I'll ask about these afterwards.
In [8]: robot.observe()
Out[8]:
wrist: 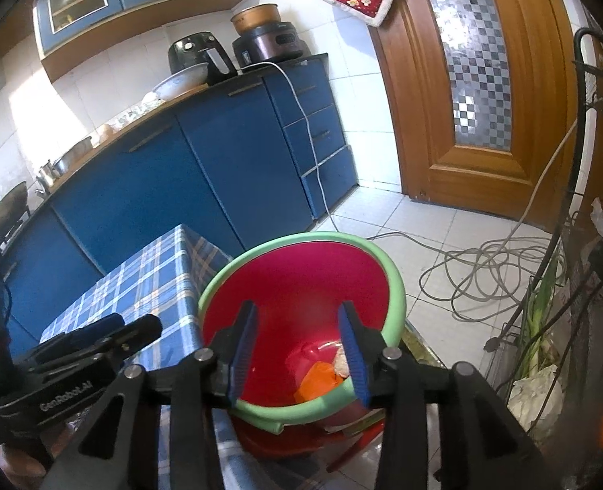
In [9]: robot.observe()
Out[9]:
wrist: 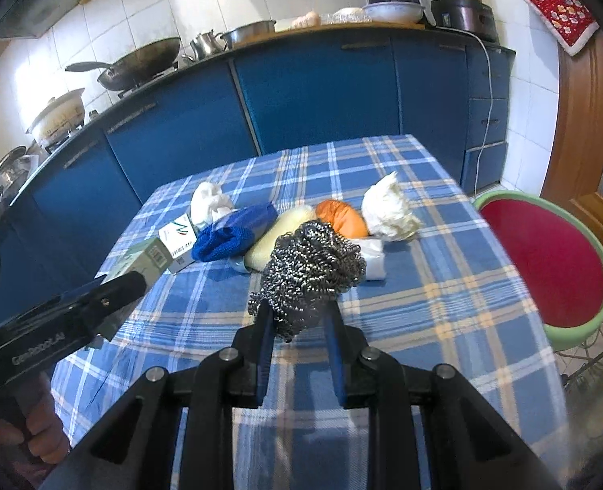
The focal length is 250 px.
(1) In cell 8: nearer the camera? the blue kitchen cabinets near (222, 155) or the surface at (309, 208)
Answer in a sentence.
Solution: I'd say the blue kitchen cabinets near (222, 155).
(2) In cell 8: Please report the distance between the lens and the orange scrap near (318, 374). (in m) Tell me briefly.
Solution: About 0.395 m from the camera.
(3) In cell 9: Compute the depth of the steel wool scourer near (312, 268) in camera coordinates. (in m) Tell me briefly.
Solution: 0.109 m from the camera.
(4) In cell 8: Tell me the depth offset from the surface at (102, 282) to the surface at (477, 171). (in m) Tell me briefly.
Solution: 0.399 m farther.
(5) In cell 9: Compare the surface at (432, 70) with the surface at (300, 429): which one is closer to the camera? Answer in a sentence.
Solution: It looks like the surface at (300, 429) is nearer.
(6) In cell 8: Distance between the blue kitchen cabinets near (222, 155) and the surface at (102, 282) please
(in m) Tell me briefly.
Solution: roughly 0.560 m
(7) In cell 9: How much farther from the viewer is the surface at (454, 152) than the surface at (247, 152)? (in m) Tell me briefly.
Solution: 0.207 m farther.
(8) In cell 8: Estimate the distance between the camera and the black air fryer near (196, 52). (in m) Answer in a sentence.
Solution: I'd estimate 0.693 m.
